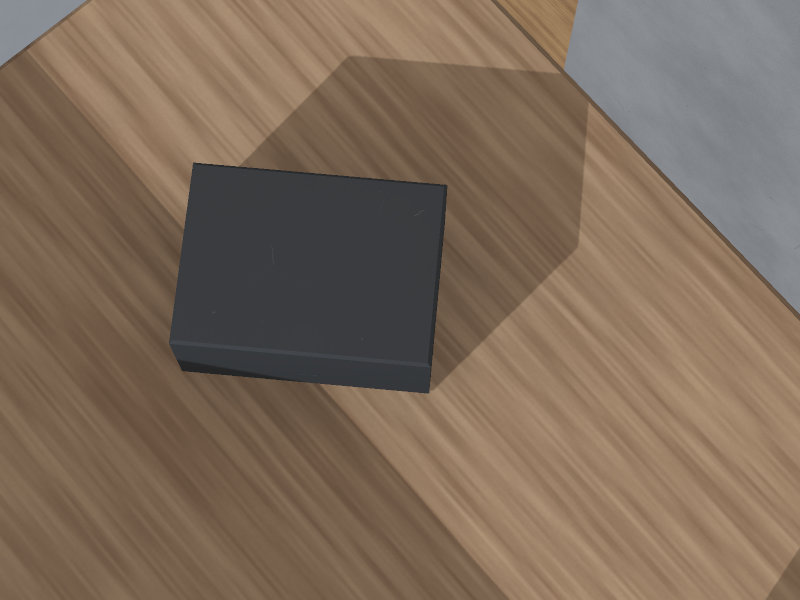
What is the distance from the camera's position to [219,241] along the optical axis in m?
0.450

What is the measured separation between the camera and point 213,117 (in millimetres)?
490

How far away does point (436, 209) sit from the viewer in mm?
452

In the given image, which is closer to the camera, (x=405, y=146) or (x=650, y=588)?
(x=650, y=588)

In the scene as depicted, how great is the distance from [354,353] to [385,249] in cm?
2.7

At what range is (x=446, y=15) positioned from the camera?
498 mm

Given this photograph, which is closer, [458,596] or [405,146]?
[458,596]

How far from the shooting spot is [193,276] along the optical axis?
44.7 centimetres

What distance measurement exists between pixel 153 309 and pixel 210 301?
0.115 feet

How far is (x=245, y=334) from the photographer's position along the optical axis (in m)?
0.443

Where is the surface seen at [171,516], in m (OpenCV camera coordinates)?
(-0.058, 0.055, 0.460)

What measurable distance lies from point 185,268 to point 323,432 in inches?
2.21

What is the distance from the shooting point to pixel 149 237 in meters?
0.481

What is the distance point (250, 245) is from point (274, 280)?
1.1 cm

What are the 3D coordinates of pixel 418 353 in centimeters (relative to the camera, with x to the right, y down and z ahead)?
(0.4, 1.3, 44.2)

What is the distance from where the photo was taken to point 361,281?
0.447m

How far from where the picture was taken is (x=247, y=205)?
0.452 meters

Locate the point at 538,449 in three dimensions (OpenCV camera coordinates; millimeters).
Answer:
(35, 38, 465)

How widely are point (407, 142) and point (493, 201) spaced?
28 millimetres

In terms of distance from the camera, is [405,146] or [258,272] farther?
[405,146]

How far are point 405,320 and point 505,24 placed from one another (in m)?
0.100
